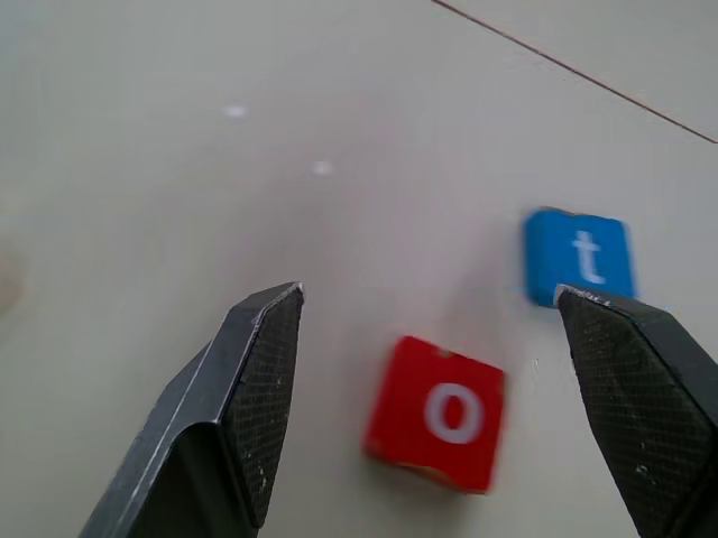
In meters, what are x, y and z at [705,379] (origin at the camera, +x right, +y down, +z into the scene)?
(0.050, 0.016, 0.062)

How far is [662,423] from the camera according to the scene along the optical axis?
2.51 inches

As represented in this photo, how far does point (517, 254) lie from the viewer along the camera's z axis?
0.448 feet

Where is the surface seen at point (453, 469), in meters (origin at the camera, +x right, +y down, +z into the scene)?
(0.022, 0.045, 0.098)

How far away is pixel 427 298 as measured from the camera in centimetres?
12.3

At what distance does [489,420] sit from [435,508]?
0.076 feet

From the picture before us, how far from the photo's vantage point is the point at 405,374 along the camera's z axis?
0.344 feet

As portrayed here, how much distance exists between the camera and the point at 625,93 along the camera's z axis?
0.18m

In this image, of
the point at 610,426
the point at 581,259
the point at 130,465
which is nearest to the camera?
the point at 130,465

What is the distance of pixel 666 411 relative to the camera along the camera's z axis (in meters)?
0.06

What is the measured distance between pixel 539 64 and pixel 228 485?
0.19 meters

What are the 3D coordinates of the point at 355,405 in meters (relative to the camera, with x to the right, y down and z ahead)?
(0.000, 0.032, 0.104)

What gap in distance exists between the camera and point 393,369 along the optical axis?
10.5cm

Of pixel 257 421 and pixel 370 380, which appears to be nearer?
pixel 257 421

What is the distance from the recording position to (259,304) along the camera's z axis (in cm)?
8.3

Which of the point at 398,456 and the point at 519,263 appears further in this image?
the point at 519,263

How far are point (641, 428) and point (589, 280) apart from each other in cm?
7.1

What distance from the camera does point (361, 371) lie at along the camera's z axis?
4.26 inches

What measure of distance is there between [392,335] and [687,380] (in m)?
0.07

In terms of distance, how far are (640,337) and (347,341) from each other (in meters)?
0.06

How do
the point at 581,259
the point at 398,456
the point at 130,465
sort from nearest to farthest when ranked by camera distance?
1. the point at 130,465
2. the point at 398,456
3. the point at 581,259
